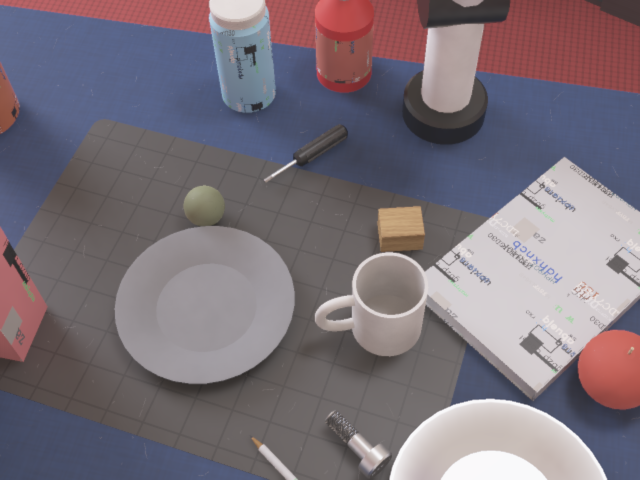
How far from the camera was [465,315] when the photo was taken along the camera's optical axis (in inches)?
32.28

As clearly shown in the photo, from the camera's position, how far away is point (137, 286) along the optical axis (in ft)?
2.804

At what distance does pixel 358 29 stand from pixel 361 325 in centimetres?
33.7

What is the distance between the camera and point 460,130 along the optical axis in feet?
3.086

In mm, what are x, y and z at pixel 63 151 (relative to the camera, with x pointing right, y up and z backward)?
(-289, 100, -969)

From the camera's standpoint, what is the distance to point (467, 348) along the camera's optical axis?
2.705 ft

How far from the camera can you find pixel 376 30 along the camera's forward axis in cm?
224.3

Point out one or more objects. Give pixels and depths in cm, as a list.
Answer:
- screwdriver (315,148): 94.0 cm
- mug (382,294): 85.2 cm

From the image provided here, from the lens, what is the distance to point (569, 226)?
873 mm

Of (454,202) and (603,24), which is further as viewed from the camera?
(603,24)

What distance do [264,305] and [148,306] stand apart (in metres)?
0.115

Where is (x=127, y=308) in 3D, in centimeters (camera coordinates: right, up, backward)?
(-18.8, -6.7, -84.0)

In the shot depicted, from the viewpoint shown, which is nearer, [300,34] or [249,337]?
[249,337]

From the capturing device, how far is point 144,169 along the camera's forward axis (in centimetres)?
95.1

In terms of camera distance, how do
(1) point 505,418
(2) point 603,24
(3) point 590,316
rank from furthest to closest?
(2) point 603,24 → (3) point 590,316 → (1) point 505,418

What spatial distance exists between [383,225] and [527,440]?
251 millimetres

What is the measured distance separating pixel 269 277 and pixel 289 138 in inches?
7.53

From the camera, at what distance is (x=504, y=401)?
0.769 meters
